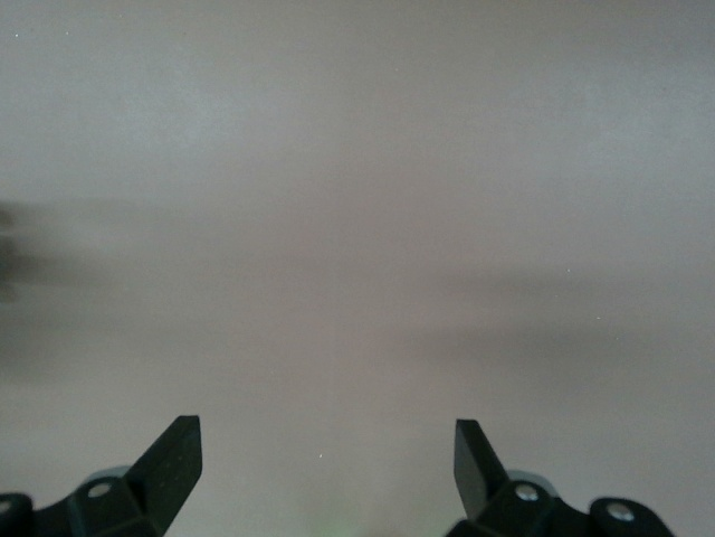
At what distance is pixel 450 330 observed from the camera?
1.893 ft

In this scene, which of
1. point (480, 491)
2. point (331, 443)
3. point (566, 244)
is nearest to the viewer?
point (480, 491)

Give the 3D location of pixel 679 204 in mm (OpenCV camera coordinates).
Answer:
(403, -83, 540)

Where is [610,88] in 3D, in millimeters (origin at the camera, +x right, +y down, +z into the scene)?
(299, -216, 511)

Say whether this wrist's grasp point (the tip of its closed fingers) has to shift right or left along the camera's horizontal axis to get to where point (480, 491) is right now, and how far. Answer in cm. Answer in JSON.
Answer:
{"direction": "right", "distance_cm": 4.4}

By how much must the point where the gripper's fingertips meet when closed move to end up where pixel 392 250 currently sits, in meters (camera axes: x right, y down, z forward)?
(0.052, -0.086, 0.390)

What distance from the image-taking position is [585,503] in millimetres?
630

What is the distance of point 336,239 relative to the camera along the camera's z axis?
0.552 m

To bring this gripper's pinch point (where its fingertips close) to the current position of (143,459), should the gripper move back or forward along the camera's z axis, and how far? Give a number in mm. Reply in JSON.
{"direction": "back", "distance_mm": 42}

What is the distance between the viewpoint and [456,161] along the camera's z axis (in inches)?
20.89

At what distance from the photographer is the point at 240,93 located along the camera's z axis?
1.689ft

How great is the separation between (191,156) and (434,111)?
0.987 ft

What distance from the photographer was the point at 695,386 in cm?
59.1

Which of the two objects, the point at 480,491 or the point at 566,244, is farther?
the point at 566,244

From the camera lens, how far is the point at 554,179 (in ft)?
1.754

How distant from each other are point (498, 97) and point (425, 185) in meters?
0.134

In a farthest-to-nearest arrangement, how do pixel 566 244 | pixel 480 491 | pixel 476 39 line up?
1. pixel 566 244
2. pixel 476 39
3. pixel 480 491

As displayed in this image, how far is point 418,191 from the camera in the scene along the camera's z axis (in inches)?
21.20

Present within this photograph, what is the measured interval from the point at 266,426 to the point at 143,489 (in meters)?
0.527

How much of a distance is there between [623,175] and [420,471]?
483 mm

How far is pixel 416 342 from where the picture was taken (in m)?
0.581

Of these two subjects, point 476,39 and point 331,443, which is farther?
point 331,443

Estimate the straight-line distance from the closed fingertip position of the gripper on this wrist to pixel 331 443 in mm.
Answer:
488

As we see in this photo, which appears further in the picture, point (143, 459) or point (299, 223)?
point (299, 223)

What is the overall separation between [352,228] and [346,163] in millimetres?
80

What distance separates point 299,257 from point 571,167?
0.357 meters

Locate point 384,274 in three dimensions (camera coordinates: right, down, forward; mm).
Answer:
(32, 6, 561)
